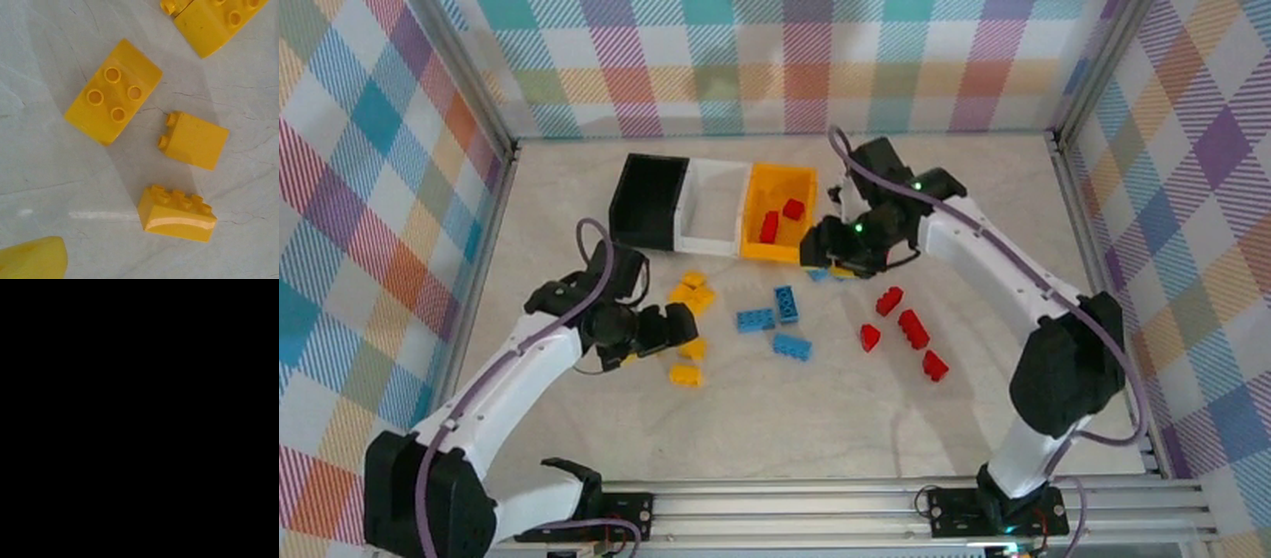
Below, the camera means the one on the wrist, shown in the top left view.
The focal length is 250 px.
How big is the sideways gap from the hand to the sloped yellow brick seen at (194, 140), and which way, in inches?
0.4 inches to the right.
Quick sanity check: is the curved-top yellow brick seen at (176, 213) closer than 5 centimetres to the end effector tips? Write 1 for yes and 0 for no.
0
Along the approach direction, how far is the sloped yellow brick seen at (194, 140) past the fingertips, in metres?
About 0.090 metres.
